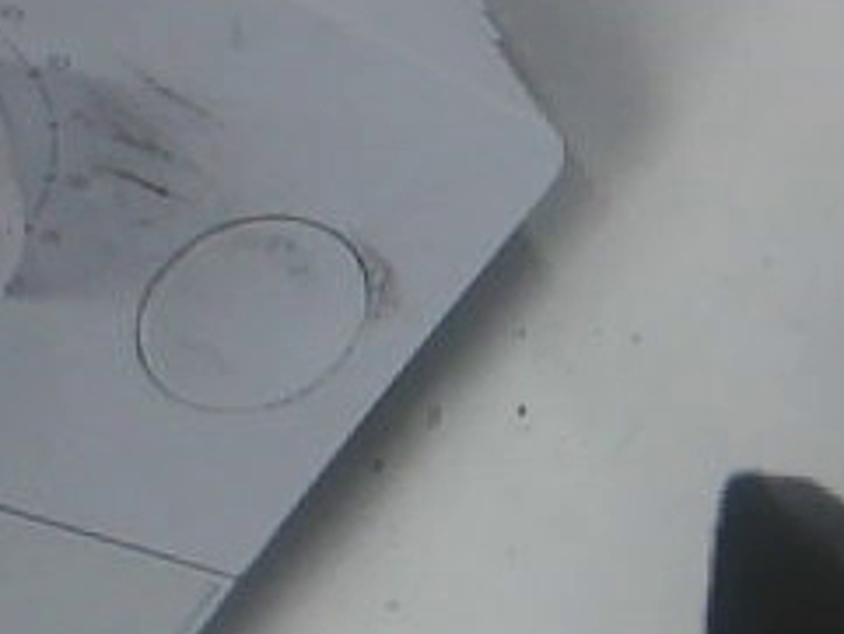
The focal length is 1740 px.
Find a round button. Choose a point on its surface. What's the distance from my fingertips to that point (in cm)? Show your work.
Where the fingertips would meet: pixel (227, 594), depth ≈ 12.0 cm
Round button: pixel (260, 309), depth ≈ 25.6 cm
Ahead = object depth - fingertip depth = 25.6 - 12.0 = 13.6 cm
Right of the fingertips ≈ 0.5 cm
Down from the fingertips ≈ -0.6 cm
Straight-line distance = √(ahead² + right² + down²) = √(13.6² + 0.5² + (-0.6)²) = 13.6 cm
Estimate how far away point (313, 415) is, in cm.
27.0
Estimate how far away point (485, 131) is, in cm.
25.1
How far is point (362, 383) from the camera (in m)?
0.269
